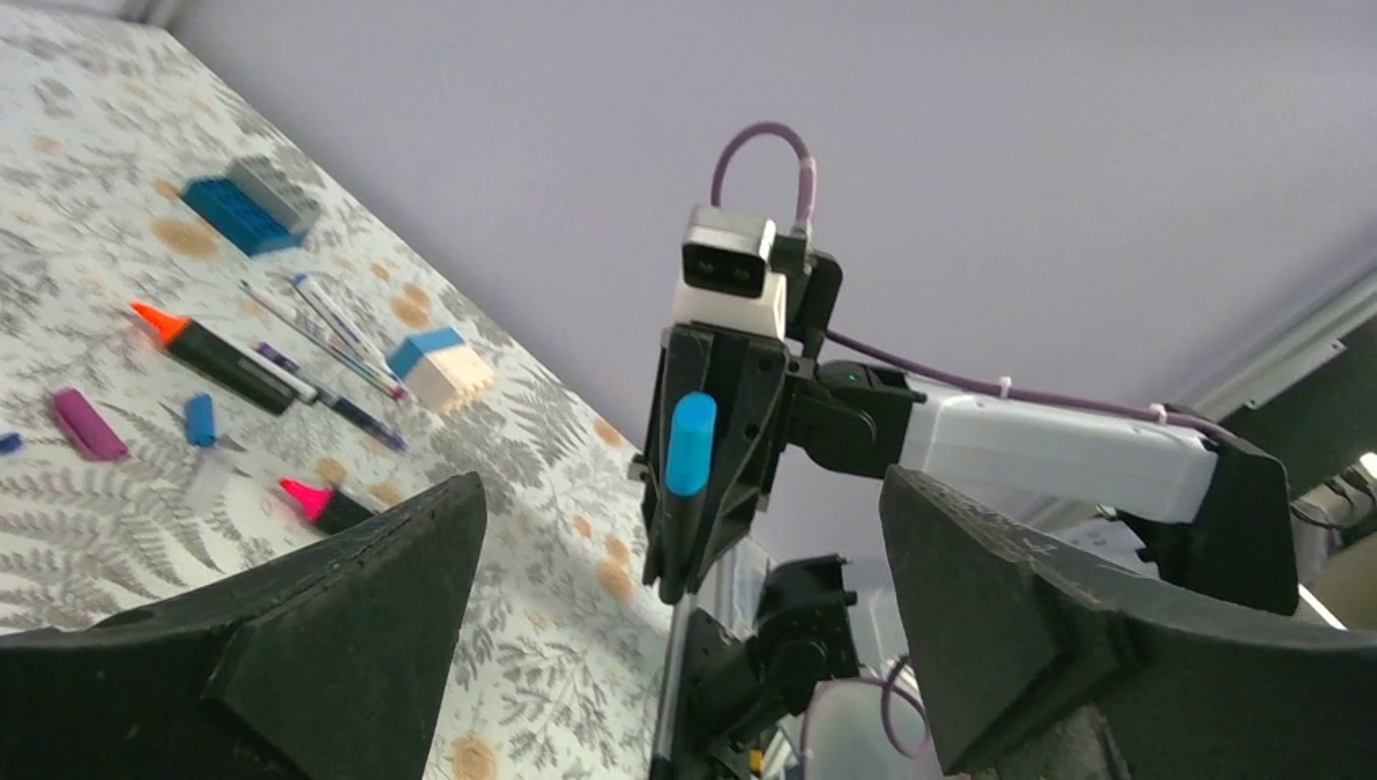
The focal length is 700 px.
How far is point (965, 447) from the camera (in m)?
0.423
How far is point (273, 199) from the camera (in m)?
0.538
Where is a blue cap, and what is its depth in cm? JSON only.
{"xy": [695, 410], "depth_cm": 27.1}
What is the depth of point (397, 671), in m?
0.104
